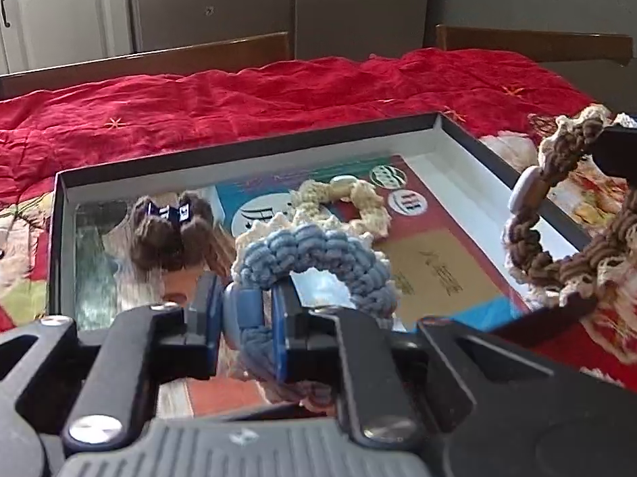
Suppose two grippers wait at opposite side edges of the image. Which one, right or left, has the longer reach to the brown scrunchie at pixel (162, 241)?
Right.
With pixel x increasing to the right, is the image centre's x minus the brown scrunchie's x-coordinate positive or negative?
Positive.
